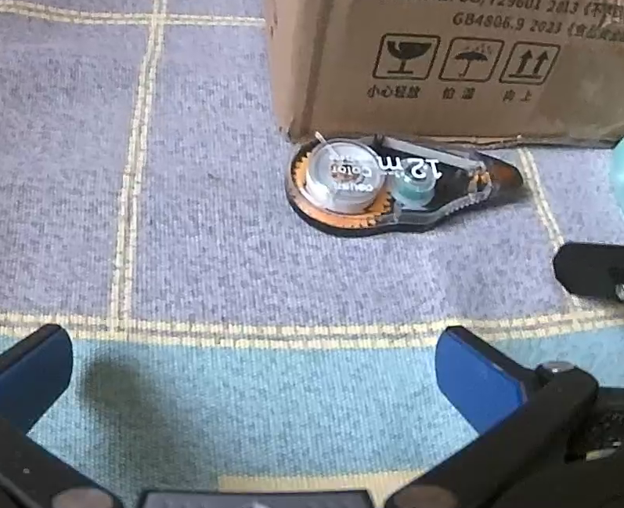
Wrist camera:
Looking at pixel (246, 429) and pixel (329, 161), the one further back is pixel (329, 161).
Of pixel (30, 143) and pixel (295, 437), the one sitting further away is pixel (30, 143).
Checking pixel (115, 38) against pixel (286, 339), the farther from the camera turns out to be pixel (115, 38).
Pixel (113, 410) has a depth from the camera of 15 centimeters.
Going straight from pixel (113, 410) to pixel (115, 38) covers 16 centimeters.
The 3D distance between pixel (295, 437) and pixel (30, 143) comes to 14 centimeters.
